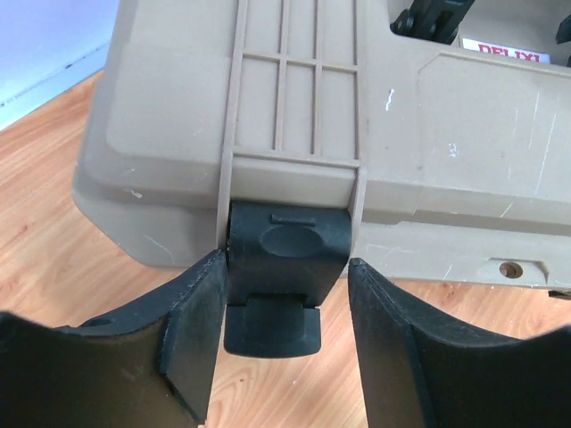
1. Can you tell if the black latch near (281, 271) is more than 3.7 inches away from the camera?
Yes.
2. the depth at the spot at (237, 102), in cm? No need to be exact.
About 14 centimeters.
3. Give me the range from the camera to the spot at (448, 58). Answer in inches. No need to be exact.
About 7 inches.
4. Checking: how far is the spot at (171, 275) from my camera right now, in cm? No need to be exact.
About 32 centimeters.
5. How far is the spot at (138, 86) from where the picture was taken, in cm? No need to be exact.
About 14 centimeters.
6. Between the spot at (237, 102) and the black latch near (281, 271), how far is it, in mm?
About 71 millimeters.
